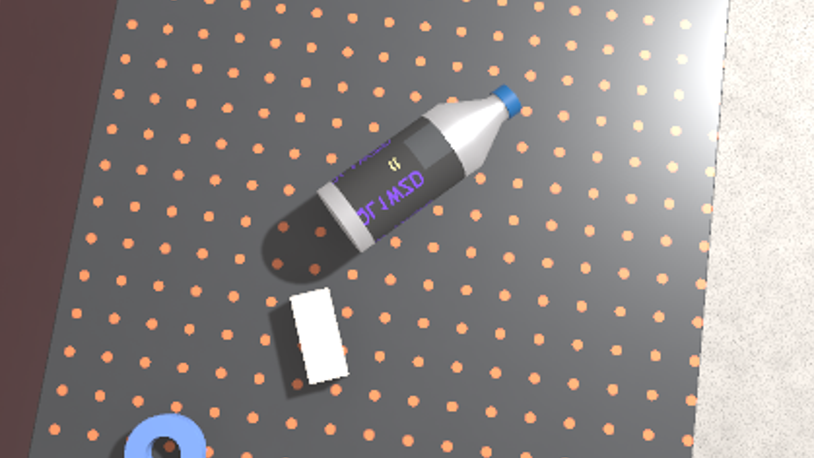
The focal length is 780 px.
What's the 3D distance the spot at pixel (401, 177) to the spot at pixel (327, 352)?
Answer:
about 169mm
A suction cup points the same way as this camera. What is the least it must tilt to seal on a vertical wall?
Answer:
about 81°
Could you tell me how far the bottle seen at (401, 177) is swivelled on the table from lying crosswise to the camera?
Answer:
about 36°
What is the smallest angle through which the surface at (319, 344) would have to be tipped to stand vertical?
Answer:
about 90°
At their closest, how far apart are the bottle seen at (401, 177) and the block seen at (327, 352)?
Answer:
about 44mm
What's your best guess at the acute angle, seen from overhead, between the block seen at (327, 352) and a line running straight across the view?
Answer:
about 76°
